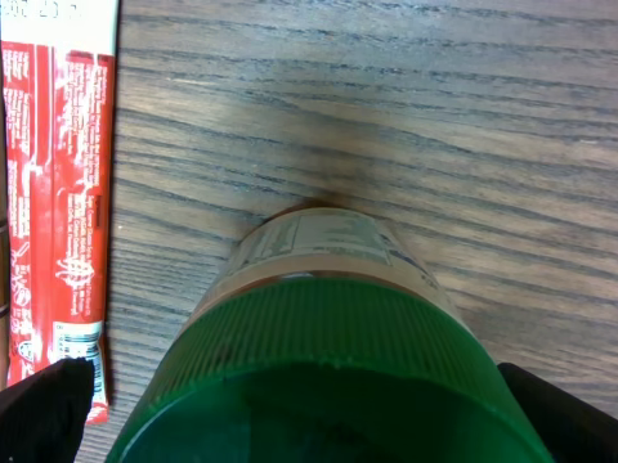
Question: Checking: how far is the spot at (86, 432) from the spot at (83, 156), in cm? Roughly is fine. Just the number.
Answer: 11

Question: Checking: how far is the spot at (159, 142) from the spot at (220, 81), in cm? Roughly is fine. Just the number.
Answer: 3

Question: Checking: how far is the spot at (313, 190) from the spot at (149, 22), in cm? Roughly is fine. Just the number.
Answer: 7

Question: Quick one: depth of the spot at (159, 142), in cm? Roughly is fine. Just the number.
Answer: 13

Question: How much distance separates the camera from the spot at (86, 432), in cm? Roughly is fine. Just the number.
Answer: 15

